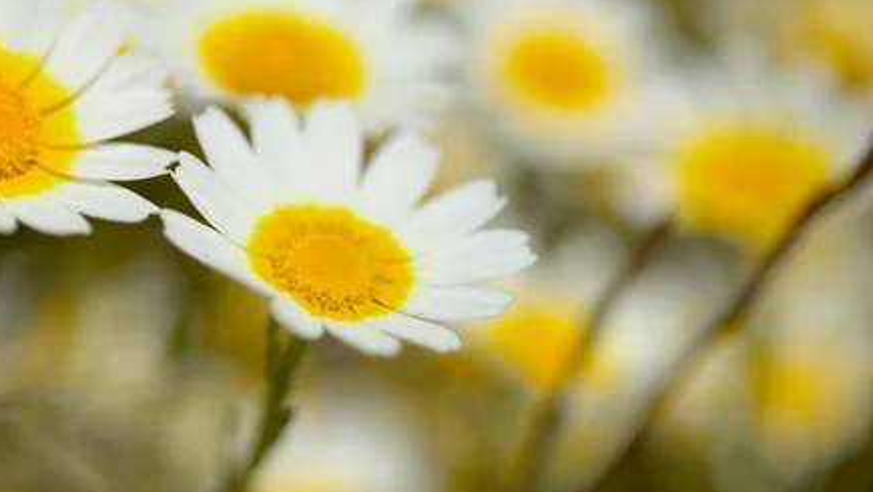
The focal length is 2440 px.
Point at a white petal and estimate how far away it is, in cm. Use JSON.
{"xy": [476, 258], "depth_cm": 25.5}
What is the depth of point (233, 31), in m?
0.308
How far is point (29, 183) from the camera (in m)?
0.251
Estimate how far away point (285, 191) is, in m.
0.267
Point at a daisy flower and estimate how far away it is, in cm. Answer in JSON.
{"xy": [344, 227], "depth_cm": 26.7}
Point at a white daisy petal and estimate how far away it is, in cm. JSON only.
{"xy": [456, 302], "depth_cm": 24.8}
